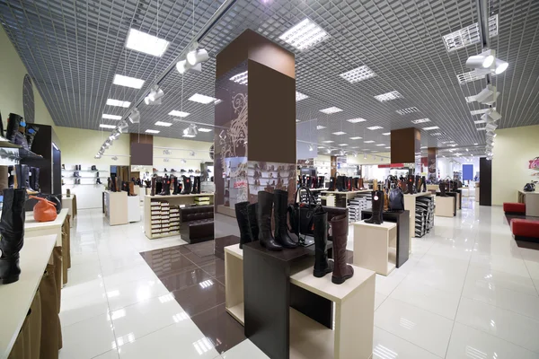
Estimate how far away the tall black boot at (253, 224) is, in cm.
227.9
